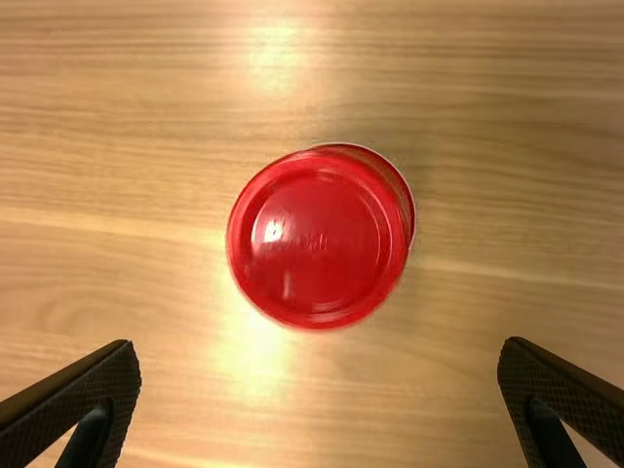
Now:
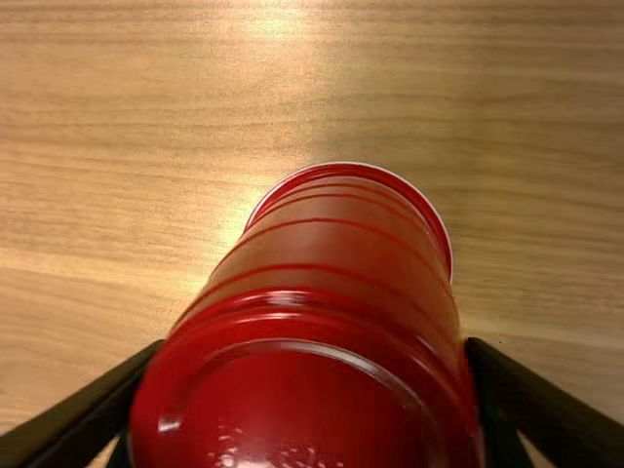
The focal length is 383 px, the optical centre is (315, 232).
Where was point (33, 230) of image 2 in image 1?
[117, 201]
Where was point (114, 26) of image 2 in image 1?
[193, 57]
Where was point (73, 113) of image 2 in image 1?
[158, 115]
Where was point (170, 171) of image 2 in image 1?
[225, 155]
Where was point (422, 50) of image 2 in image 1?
[401, 74]
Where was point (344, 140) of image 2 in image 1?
[349, 133]
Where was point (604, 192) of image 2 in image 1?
[525, 167]
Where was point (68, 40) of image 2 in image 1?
[160, 66]
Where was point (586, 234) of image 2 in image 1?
[516, 197]
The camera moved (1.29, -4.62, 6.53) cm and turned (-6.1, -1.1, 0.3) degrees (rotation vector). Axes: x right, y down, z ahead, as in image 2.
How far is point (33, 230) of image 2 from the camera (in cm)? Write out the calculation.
Match in image 1: (117, 201)
Lens distortion: small
With the camera's turn undone = (117, 201) rotated by (6.1, 1.1, -0.3) degrees = (123, 161)
Parallax in x = 123 − 33 = 90 px
Pixels from centre = 123 − 315 = -192 px
Depth = (focal length × move right − pixels from centre × move ahead) / parallax = (383 × 1.29 − (-192) × 6.53) / 90 = (494.07 − (-1253.76)) / 90 = 1747.83 / 90 = 19.4 cm
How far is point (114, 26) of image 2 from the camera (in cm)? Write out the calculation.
Match in image 1: (193, 57)
Lens distortion: small
With the camera's turn undone = (193, 57) rotated by (6.1, 1.1, -0.3) degrees = (193, 7)
Parallax in x = 193 − 114 = 79 px
Pixels from centre = 193 − 315 = -122 px
Depth = (focal length × move right − pixels from centre × move ahead) / parallax = (383 × 1.29 − (-122) × 6.53) / 79 = (494.07 − (-796.66)) / 79 = 1290.73 / 79 = 16.3 cm
